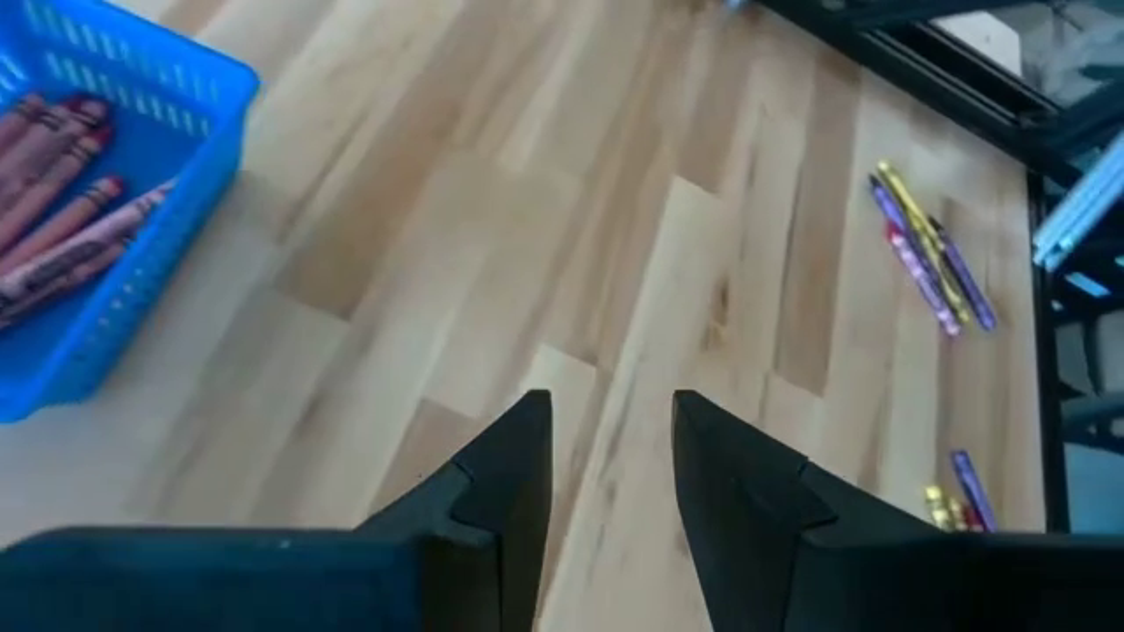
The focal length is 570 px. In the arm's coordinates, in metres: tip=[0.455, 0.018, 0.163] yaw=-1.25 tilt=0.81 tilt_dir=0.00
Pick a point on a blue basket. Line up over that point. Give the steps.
Blue basket: pixel (79, 46)
Going straight down, the gripper lands at: (470, 504)
Offset right in the picture ≈ -0.181 m
Offset up in the picture ≈ 0.170 m
Picture right, in the arm's axes = (cos(yaw), sin(yaw)) = (cos(-1.25), sin(-1.25)) = (0.315, -0.949)
Picture up, in the arm's axes = (-sin(yaw), cos(yaw)) = (0.949, 0.315)
Move = offset right × picture right + offset up × picture up = -0.181 × (0.315, -0.949) + 0.170 × (0.949, 0.315) = (0.104, 0.225) m
Goal = tip + move = (0.455, 0.018) + (0.104, 0.225) = (0.559, 0.243) m
Length of the move = √(0.104² + 0.225²) = 0.248 m
Lined up to begin with (within 0.02 m)? 0.248 ≥ 0.02, so no
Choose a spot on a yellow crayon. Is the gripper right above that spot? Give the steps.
Yellow crayon: pixel (915, 216)
Going straight down, the gripper lands at: (470, 504)
Offset right in the picture ≈ 0.318 m
Offset up in the picture ≈ 0.214 m
Picture right, in the arm's axes = (cos(yaw), sin(yaw)) = (cos(-1.25), sin(-1.25)) = (0.315, -0.949)
Picture up, in the arm's axes = (-sin(yaw), cos(yaw)) = (0.949, 0.315)
Move = offset right × picture right + offset up × picture up = 0.318 × (0.315, -0.949) + 0.214 × (0.949, 0.315) = (0.303, -0.234) m
Goal = tip + move = (0.455, 0.018) + (0.303, -0.234) = (0.758, -0.216) m
Length of the move = √(0.303² + (-0.234)²) = 0.383 m
Lined up (within 0.02 m)? 0.383 ≥ 0.02, so no
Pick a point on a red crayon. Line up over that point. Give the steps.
Red crayon: pixel (72, 218)
Going straight down, the gripper lands at: (470, 504)
Offset right in the picture ≈ -0.175 m
Offset up in the picture ≈ 0.105 m
Picture right, in the arm's axes = (cos(yaw), sin(yaw)) = (cos(-1.25), sin(-1.25)) = (0.315, -0.949)
Picture up, in the arm's axes = (-sin(yaw), cos(yaw)) = (0.949, 0.315)
Move = offset right × picture right + offset up × picture up = -0.175 × (0.315, -0.949) + 0.105 × (0.949, 0.315) = (0.045, 0.199) m
Goal = tip + move = (0.455, 0.018) + (0.045, 0.199) = (0.500, 0.217) m
Length of the move = √(0.045² + 0.199²) = 0.204 m
Lined up to begin with (within 0.02 m)? 0.204 ≥ 0.02, so no
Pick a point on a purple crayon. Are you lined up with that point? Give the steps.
Purple crayon: pixel (980, 308)
Going straight down, the gripper lands at: (470, 504)
Offset right in the picture ≈ 0.365 m
Offset up in the picture ≈ 0.148 m
Picture right, in the arm's axes = (cos(yaw), sin(yaw)) = (cos(-1.25), sin(-1.25)) = (0.315, -0.949)
Picture up, in the arm's axes = (-sin(yaw), cos(yaw)) = (0.949, 0.315)
Move = offset right × picture right + offset up × picture up = 0.365 × (0.315, -0.949) + 0.148 × (0.949, 0.315) = (0.255, -0.300) m
Goal = tip + move = (0.455, 0.018) + (0.255, -0.300) = (0.710, -0.282) m
Length of the move = √(0.255² + (-0.300)²) = 0.394 m
Lined up (within 0.02 m)? 0.394 ≥ 0.02, so no
